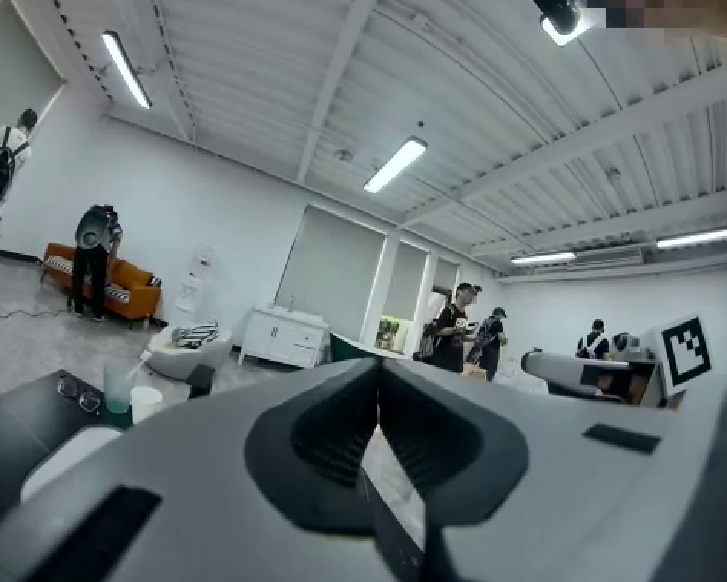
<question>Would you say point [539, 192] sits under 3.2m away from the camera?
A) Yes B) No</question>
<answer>A)</answer>
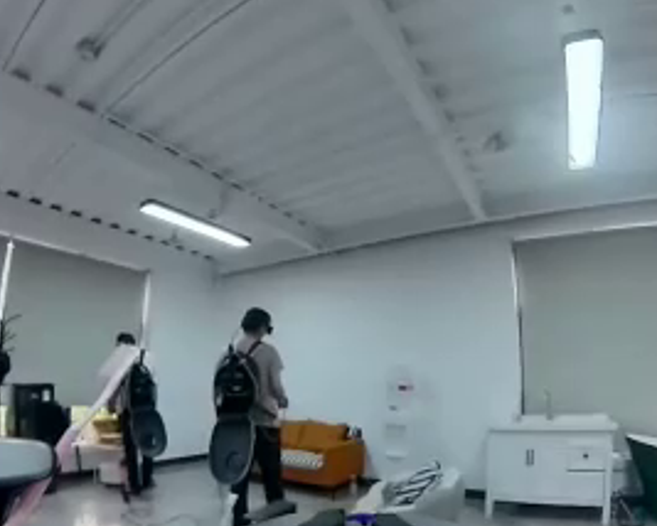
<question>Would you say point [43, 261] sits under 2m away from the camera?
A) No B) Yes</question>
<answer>A)</answer>
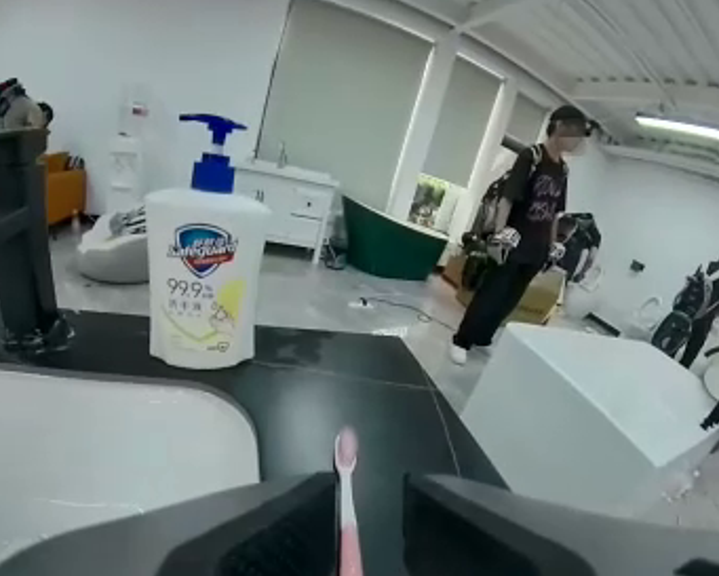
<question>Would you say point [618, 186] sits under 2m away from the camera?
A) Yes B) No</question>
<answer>B)</answer>
